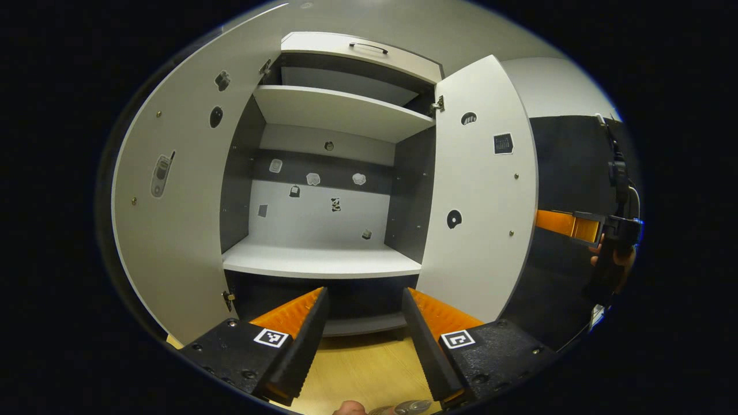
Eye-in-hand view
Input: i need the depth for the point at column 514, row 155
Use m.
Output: The camera is 0.215 meters from the point at column 514, row 155.
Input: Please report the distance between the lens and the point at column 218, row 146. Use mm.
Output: Depth: 214 millimeters.
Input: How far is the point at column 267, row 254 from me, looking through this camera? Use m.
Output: Somewhere near 0.380 meters.
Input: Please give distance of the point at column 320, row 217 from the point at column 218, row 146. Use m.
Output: Somewhere around 0.435 meters.
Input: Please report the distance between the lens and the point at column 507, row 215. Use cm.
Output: 22.5 centimeters.
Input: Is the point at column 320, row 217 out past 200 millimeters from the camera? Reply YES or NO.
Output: YES
